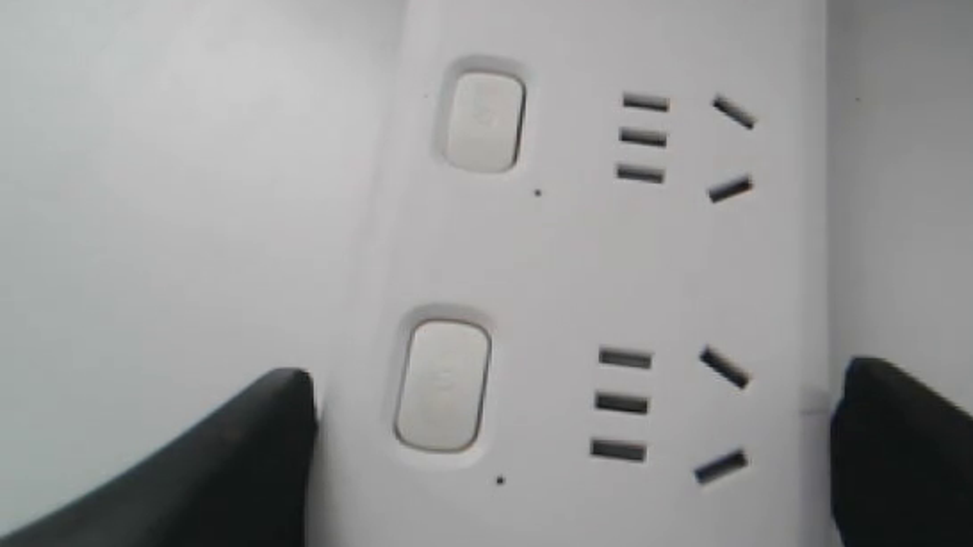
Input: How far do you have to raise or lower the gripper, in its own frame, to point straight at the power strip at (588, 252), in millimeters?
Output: Up 28 mm.
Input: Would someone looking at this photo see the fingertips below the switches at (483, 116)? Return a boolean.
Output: True.
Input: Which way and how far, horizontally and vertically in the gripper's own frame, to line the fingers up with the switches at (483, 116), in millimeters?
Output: Left 14 mm, then up 43 mm.
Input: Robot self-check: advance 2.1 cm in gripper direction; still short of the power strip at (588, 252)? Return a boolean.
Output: False
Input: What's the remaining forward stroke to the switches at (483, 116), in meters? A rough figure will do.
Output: 0.02 m.
